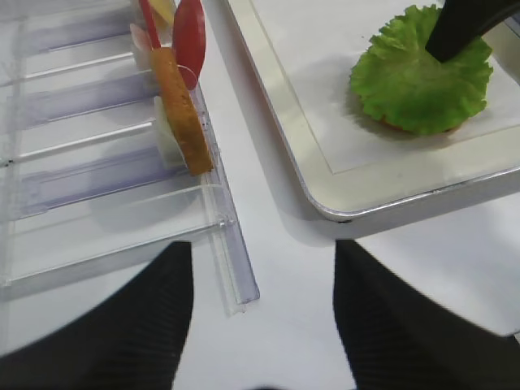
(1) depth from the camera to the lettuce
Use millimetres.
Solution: 300 mm
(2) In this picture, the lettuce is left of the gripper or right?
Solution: right
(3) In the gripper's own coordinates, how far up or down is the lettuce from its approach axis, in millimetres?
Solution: up by 16 mm
